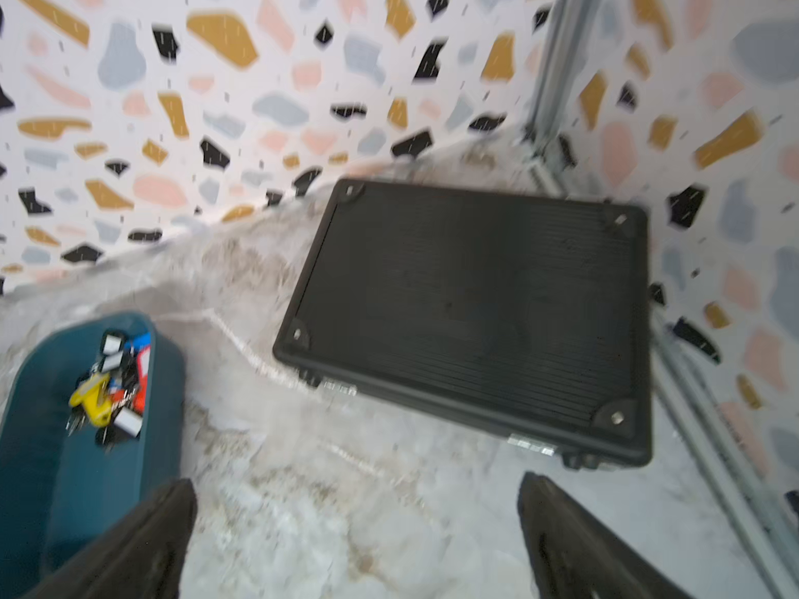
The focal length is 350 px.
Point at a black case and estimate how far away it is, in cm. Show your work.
Location: (470, 302)
Edges: (288, 306), (648, 340)
Apparent span = sqrt((648 - 288)**2 + (340 - 306)**2) = 362 px
Actual span ~ 28.9 cm
Distance = focal length * actual span / apparent span = 350 * 28.9 / 362 = 27.9 cm
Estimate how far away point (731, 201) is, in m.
0.264
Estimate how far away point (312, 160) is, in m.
0.454
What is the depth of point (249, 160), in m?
0.438
